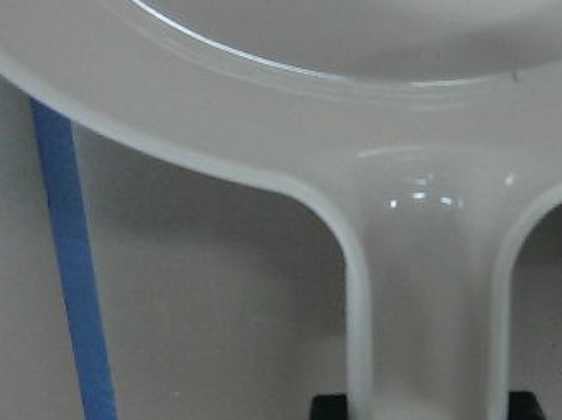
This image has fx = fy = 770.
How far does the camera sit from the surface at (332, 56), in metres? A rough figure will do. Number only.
0.20
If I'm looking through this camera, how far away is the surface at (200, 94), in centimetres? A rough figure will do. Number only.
18
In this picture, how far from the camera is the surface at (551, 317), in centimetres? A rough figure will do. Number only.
22
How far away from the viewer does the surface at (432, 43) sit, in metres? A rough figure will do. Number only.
0.19
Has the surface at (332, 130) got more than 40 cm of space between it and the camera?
Nope.
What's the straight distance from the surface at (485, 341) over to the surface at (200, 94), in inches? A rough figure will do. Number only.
3
